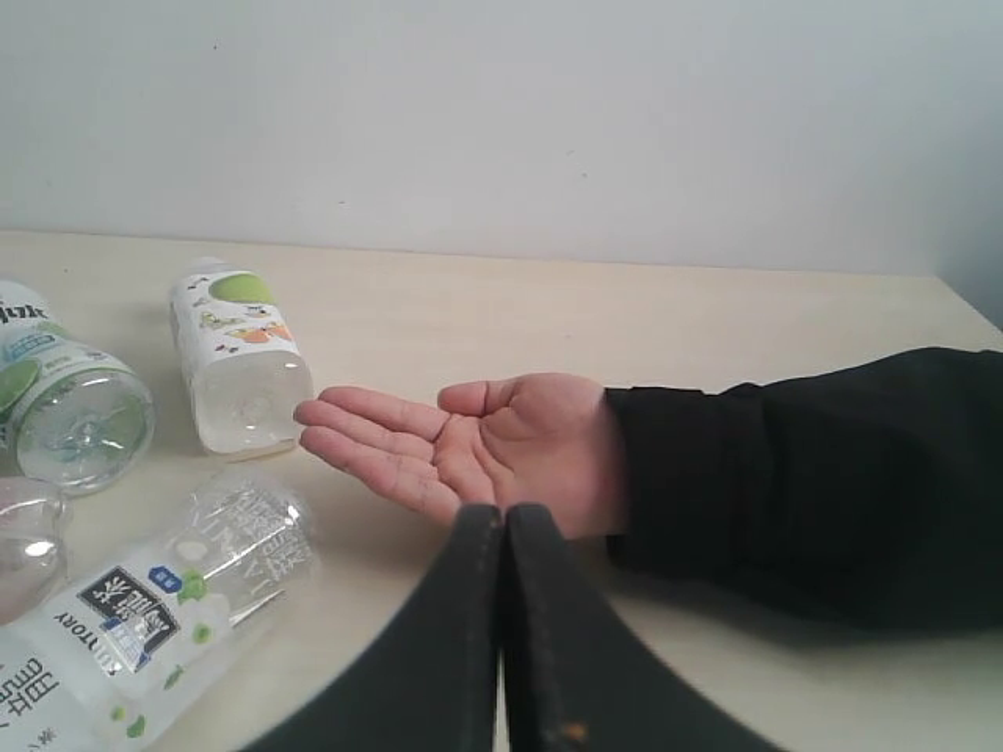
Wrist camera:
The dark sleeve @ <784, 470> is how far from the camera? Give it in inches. 12.3 inches
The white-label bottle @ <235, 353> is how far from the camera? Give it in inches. 16.2 inches
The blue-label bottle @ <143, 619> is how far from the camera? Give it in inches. 10.5 inches
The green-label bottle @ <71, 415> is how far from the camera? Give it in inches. 15.0 inches
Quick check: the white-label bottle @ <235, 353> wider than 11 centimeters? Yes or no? no
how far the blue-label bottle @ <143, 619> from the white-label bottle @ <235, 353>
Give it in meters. 0.171 meters
